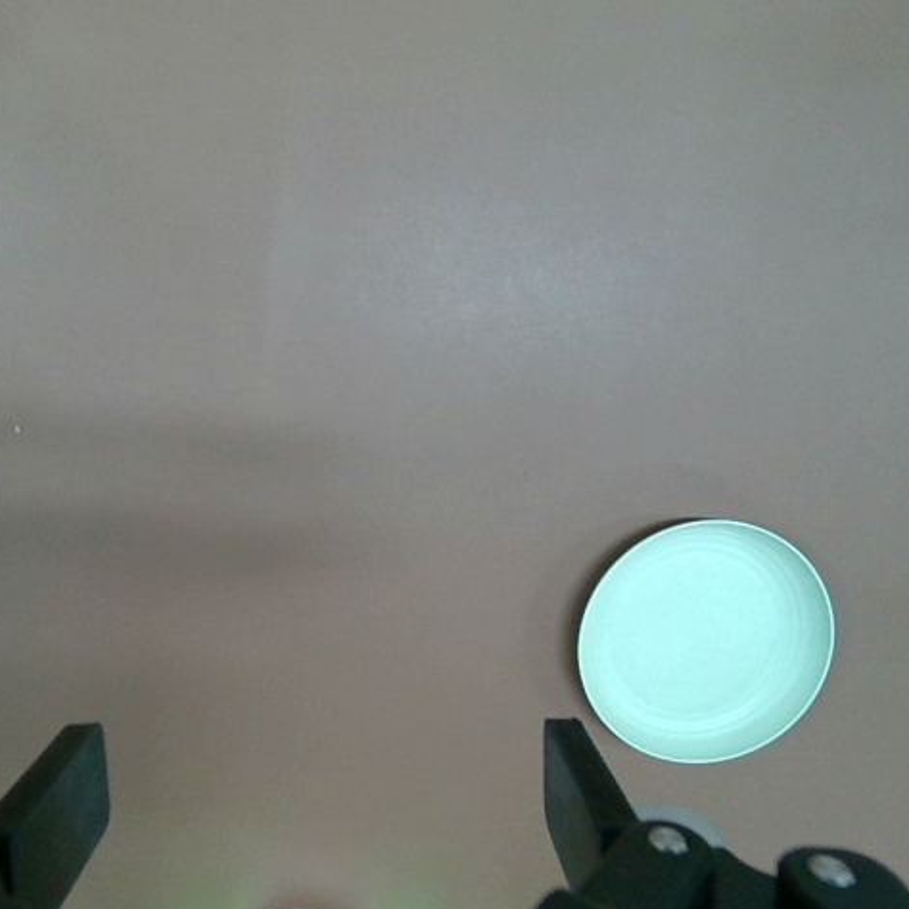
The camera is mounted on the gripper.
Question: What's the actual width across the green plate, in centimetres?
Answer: 22 centimetres.

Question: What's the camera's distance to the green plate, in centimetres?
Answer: 66 centimetres.

